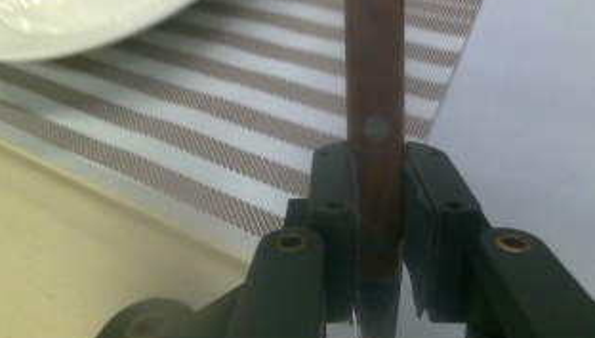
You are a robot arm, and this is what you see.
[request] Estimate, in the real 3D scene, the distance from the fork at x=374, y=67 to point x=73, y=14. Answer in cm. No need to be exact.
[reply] 26 cm
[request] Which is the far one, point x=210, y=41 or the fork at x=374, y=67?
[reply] point x=210, y=41
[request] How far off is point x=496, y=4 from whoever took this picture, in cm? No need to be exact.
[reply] 21 cm
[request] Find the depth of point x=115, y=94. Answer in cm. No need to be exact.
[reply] 24 cm
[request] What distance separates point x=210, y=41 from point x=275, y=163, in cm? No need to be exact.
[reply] 10 cm
